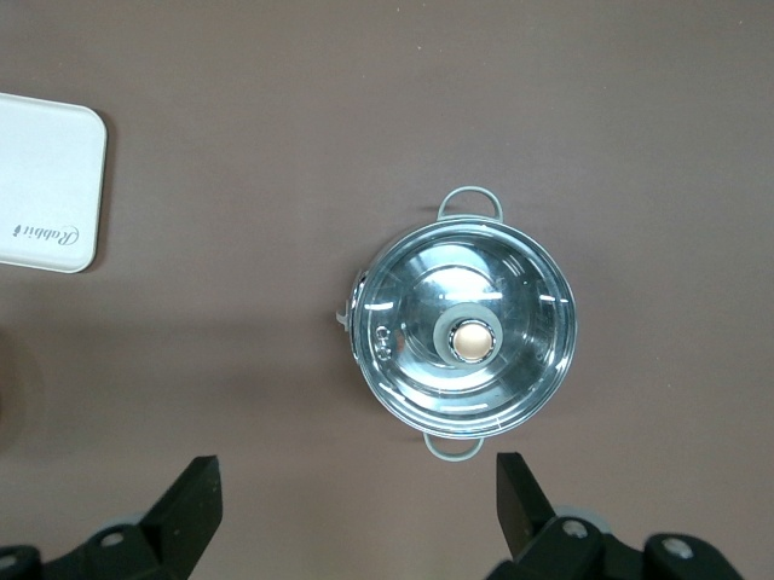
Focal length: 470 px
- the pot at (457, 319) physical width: 24 centimetres.
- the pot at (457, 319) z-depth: 47 centimetres.
